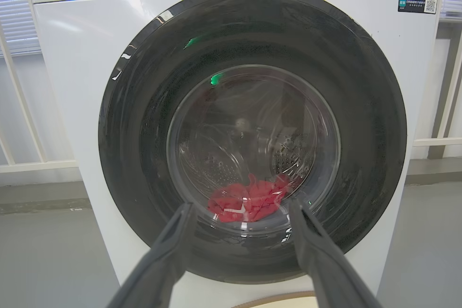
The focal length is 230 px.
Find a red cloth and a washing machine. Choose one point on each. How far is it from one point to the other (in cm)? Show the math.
Red cloth: at (259, 197), depth ≈ 45.3 cm
Washing machine: at (240, 101), depth ≈ 37.1 cm
Offset in the image plane ≈ 16.8 cm
Depth offset = 45.3 - 37.1 = 8.2 cm
Distance = √(offset in the image plane² + depth offset²) = √(16.8² + 8.2²) = 18.7 cm
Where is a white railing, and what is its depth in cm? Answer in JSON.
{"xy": [46, 164], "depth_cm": 98.3}
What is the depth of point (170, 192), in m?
0.388
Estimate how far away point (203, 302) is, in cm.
47.9
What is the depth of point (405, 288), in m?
0.628
